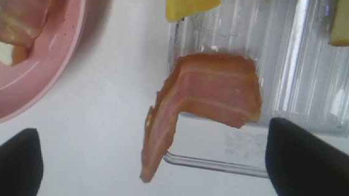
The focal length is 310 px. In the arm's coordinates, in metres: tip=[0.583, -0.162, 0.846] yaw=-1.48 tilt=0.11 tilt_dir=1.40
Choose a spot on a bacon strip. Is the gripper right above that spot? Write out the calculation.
Bacon strip: at (211, 92)
Spot straight below the gripper: (151, 124)
Error right in the picture ≈ 0.035 m
Error up in the picture ≈ -0.017 m, after correcting for the viewing angle (in raw pixels, the point is above the landing spot)
Picture right, in the arm's axes = (cos(yaw), sin(yaw)) = (cos(-1.48), sin(-1.48)) = (0.091, -0.996)
Picture up, in the arm's axes = (-sin(yaw), cos(yaw)) = (0.996, 0.091)
Move = error right × picture right + error up × picture up = 0.035 × (0.091, -0.996) + (-0.017) × (0.996, 0.091) = (-0.014, -0.036) m
Target = tip + move = (0.583, -0.162) + (-0.014, -0.036) = (0.569, -0.198) m
Distance to move = √((-0.014)² + (-0.036)²) = 0.039 m
Lined up (within 0.02 m)? 0.039 ≥ 0.02, so no
